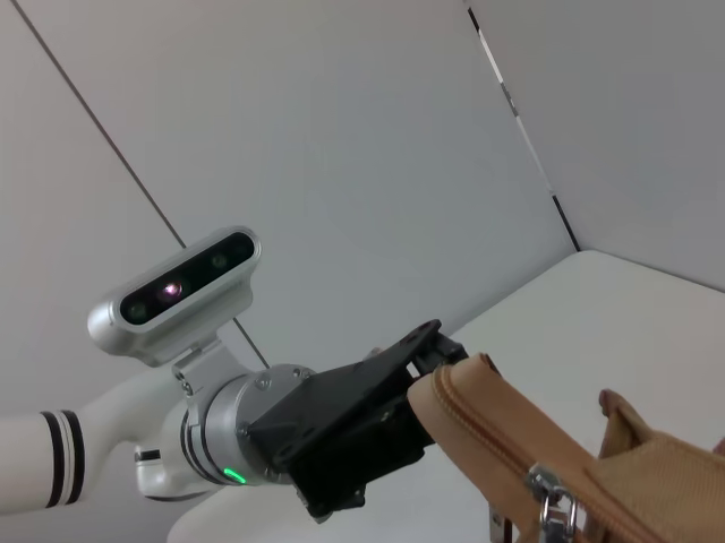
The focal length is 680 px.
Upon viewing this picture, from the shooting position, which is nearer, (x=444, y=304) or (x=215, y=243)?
(x=215, y=243)

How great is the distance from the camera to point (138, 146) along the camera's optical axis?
27.91 inches

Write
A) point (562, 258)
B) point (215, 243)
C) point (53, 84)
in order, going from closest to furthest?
point (215, 243)
point (53, 84)
point (562, 258)

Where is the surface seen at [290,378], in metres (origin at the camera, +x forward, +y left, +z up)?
(0.337, 0.039, -0.052)

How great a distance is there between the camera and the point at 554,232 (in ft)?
2.867

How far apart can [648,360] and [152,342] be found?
17.67 inches

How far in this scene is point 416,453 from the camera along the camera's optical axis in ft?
0.818

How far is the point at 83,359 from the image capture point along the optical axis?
2.425ft

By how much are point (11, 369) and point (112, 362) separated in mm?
98

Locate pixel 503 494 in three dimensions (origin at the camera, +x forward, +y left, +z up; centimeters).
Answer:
(20.6, -4.0, -6.6)

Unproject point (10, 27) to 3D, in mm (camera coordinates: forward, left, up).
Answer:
(654, 340, 233)

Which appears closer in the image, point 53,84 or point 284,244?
point 53,84

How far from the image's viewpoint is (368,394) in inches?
10.24

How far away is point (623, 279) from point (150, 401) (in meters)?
0.534

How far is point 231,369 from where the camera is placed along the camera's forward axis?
0.371m

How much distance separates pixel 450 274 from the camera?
0.846 metres

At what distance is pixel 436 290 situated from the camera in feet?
2.773

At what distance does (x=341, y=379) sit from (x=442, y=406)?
95mm

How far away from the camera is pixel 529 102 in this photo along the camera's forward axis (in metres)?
0.781

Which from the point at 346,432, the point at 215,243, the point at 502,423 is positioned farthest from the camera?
the point at 215,243

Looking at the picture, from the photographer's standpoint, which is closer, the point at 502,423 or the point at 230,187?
the point at 502,423

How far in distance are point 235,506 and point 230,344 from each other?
0.177 m

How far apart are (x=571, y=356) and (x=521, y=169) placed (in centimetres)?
26.9
